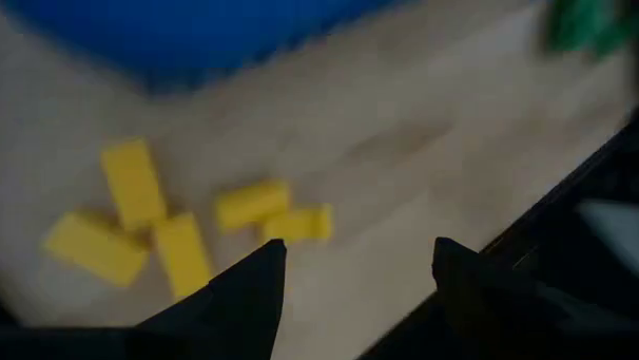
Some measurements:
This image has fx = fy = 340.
In this wrist-cam shot, is the yellow block at column 84, row 242 right of the fingers? Yes or no?
=> No.
How far away along the pointing direction is the yellow block at column 84, row 242 from the gripper fingertips?
=> The forward distance from the fingertips along the gripper's pointing direction to the yellow block at column 84, row 242 is 9.8 centimetres.
